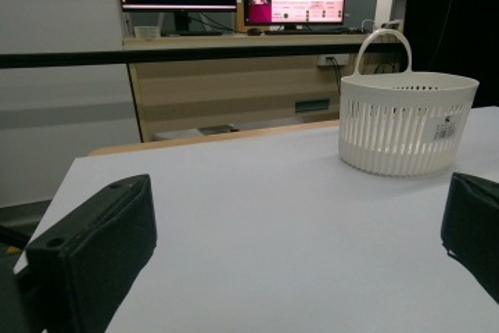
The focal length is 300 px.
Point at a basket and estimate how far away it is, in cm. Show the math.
Pixel: (406, 107)
Edge pixels: (342, 88), (463, 128)
Size in pixels = √((463 − 342)² + (128 − 88)²) = 127 px
Actual size ≈ 14.3 cm
Distance = focal length × actual size ÷ size in pixels = 300 × 14.3 ÷ 127 = 33.8 cm
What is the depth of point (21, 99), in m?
1.164
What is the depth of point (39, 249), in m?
0.055
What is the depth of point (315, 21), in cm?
177.7
